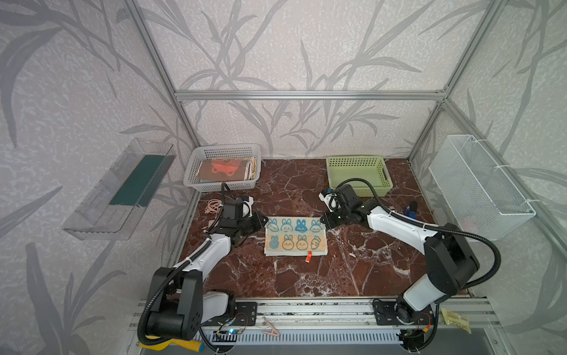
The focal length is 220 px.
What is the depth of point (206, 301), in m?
0.536
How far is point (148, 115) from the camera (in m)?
0.837
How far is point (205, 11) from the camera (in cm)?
75.1
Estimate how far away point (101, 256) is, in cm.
64.0
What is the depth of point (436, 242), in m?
0.461
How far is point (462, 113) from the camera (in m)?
0.900
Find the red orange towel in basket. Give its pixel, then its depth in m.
(218, 169), 1.108 m
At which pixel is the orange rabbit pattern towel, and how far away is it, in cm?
(251, 170), 110.3 cm
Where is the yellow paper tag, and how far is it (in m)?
(449, 317), 0.741 m
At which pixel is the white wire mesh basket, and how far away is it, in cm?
(494, 210), 61.7 cm
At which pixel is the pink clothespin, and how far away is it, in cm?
(274, 332), 71.5 cm
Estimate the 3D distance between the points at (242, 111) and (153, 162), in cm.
45.7
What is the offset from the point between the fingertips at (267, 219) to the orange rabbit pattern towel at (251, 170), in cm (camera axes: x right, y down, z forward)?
-10.9, -20.8, 20.2
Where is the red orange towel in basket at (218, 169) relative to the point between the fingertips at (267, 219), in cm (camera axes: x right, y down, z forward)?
-27.8, -21.1, 20.8
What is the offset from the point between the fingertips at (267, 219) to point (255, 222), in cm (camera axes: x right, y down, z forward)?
-2.7, -0.5, -10.0
